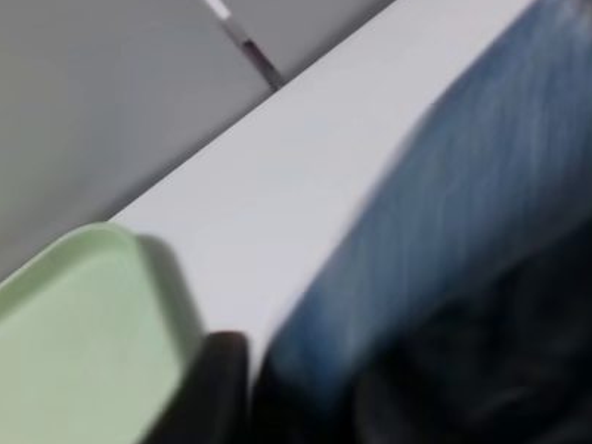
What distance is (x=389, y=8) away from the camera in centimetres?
37.3

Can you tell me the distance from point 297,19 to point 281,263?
10.6 cm

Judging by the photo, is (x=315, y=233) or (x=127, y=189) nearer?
(x=315, y=233)

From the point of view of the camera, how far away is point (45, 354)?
1.188 ft

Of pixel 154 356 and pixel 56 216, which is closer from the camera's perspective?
pixel 154 356

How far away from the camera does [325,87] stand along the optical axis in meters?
0.365

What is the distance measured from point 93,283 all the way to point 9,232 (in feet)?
0.157

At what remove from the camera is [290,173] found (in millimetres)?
345

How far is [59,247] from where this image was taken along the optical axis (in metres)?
0.385

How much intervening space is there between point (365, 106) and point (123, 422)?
0.146 meters

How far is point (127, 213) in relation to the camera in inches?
15.34

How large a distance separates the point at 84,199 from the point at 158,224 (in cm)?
4.0

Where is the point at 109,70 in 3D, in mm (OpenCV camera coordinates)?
(-73, -60, 349)

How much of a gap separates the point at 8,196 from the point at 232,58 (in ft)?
0.364

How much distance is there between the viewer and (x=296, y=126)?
0.361m

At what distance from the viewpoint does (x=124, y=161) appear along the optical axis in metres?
0.382

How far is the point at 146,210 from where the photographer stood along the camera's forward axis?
38.4 centimetres

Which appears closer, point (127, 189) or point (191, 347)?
point (191, 347)

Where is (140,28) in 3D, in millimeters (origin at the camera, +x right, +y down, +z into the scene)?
(-60, -75, 342)

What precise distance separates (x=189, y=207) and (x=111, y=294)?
0.155ft

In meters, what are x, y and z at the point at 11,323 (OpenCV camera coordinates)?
(-0.123, 0.044, 0.386)
